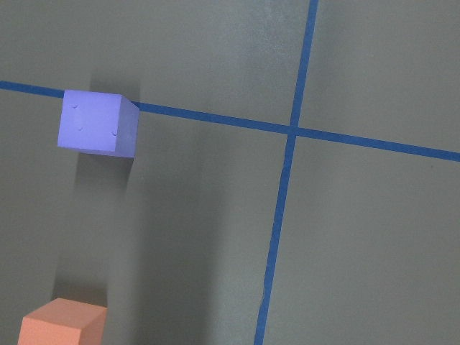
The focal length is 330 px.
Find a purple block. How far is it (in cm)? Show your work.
Position in the image: (99, 121)
Edge pixels: (61, 119), (136, 127)
Apparent size = sqrt((136 - 61)^2 + (127 - 119)^2) = 75 px
True size ≈ 7.9 cm
Distance = focal length * true size / apparent size = 330 * 7.9 / 75 = 34.8 cm
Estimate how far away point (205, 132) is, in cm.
39.6
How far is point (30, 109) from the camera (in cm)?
40.5
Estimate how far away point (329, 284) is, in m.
0.380
